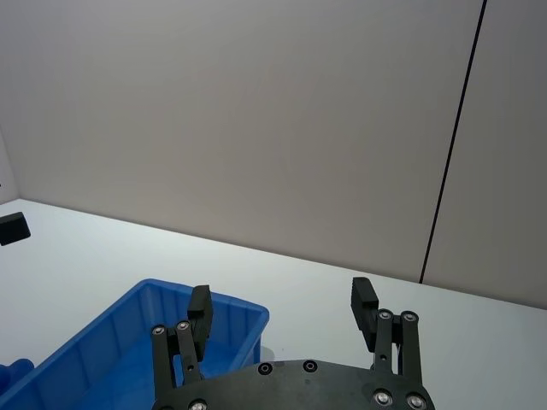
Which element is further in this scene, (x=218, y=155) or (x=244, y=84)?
(x=218, y=155)

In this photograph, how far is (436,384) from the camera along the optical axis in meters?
0.383

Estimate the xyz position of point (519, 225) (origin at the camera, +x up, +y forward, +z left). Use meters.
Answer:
(-0.029, 0.485, -0.360)

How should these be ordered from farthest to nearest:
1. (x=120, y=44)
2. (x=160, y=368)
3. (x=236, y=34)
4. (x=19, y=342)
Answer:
(x=120, y=44) → (x=236, y=34) → (x=19, y=342) → (x=160, y=368)

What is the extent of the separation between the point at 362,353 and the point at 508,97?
38.3 centimetres

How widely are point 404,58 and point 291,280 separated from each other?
0.379m

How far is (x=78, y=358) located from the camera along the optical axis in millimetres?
342

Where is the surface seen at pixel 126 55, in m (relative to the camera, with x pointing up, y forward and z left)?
(0.279, 0.618, 0.270)

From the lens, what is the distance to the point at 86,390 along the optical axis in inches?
14.03

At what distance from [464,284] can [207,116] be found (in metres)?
0.523

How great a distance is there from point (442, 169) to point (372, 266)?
204 millimetres

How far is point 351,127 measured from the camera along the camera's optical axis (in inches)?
20.61

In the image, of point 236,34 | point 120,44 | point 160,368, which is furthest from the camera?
point 120,44

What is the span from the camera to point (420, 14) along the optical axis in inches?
17.37

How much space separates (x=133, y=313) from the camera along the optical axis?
0.416 m

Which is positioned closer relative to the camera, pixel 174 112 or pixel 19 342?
pixel 19 342

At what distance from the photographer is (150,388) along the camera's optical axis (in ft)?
1.204

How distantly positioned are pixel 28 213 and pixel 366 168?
0.764 metres

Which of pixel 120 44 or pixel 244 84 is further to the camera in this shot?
pixel 120 44

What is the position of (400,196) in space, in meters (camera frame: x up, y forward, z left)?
(0.014, 0.535, -0.204)

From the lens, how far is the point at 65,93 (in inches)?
27.59

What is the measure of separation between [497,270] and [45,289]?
709mm

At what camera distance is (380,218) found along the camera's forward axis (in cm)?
55.8
